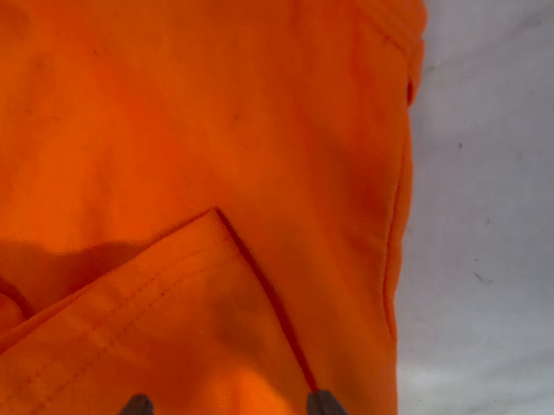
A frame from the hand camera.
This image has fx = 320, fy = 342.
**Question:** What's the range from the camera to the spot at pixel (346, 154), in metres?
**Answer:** Somewhere near 0.12 m.

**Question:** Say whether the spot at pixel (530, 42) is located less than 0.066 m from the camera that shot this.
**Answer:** No

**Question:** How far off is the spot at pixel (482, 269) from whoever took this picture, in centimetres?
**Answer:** 13 cm from the camera.

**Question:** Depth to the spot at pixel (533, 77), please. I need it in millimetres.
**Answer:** Close to 125 mm.

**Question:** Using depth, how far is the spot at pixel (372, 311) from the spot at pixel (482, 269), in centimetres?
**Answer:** roughly 5 cm

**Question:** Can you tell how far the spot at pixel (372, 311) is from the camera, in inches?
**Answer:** Its depth is about 5 in.

